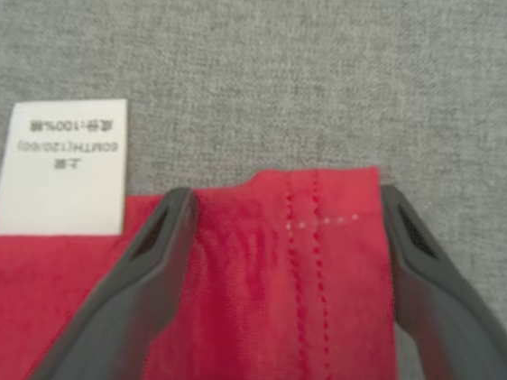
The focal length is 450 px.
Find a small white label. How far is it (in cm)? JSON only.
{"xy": [59, 198], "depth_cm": 8.8}
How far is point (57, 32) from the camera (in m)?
0.10
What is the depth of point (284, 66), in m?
0.10
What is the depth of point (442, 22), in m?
0.10
